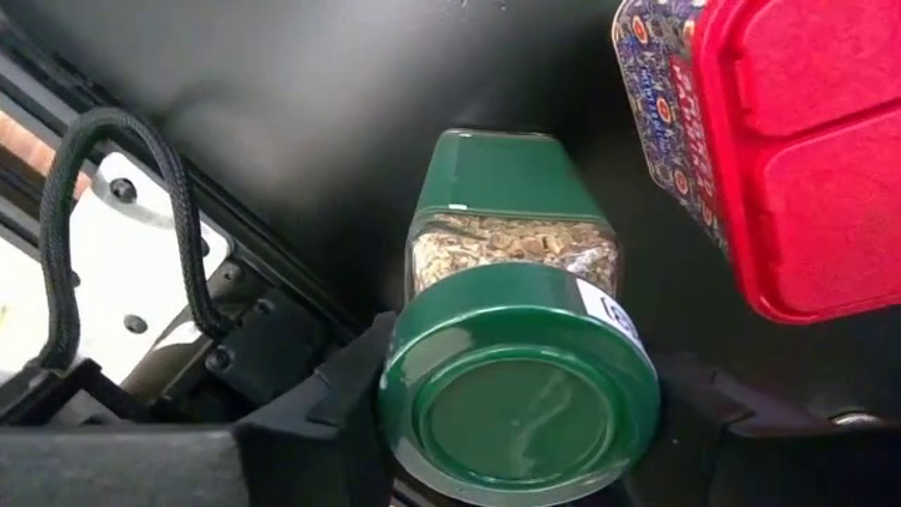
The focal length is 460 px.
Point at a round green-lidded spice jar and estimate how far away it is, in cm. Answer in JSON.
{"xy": [521, 395], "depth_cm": 6.9}
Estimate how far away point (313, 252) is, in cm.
19.3
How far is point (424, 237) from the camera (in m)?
0.089
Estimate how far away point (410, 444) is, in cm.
7.4
